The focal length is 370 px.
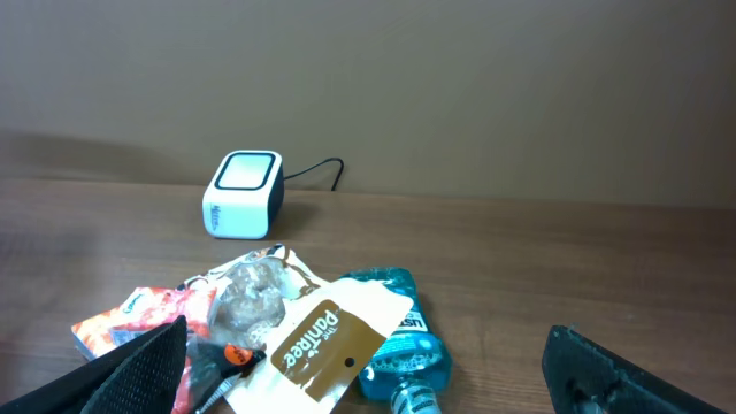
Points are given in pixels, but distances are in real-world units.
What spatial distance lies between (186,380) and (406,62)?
0.467 metres

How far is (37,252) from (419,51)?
571mm

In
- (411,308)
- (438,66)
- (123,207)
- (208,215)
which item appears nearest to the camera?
(411,308)

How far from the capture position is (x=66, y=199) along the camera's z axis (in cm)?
61.4

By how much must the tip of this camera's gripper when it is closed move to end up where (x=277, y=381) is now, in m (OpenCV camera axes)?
(-0.064, 0.094, 0.178)

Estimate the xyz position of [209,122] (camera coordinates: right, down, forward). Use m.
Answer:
(-0.257, -0.138, 0.617)

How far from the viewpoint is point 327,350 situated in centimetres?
28.4

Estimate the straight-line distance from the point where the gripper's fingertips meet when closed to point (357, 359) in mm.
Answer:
199

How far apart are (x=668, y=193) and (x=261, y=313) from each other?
62.6cm

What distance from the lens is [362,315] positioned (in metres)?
0.308

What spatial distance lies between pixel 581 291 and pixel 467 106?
29.6 centimetres

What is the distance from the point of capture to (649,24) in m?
0.479

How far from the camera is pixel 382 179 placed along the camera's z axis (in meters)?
0.624

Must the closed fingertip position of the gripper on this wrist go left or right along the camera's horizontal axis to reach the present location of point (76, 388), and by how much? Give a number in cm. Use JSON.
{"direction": "left", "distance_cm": 4.8}

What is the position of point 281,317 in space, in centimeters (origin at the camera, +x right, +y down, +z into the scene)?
(-7.0, 9.5, 31.4)

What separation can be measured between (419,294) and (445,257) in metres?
0.082

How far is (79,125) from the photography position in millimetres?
649

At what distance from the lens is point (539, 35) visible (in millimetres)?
500

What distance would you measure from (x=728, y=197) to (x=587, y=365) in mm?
707

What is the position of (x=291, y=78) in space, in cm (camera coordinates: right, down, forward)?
(-11.1, -19.3, 56.8)

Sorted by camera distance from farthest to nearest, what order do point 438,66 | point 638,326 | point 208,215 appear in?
point 438,66 → point 208,215 → point 638,326

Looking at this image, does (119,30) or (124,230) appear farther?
(119,30)

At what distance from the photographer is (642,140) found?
1.786ft

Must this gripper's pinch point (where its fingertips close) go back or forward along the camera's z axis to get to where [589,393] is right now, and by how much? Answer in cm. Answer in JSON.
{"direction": "back", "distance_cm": 1.8}

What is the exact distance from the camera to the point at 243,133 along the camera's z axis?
619 mm

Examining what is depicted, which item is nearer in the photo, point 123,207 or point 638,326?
point 638,326
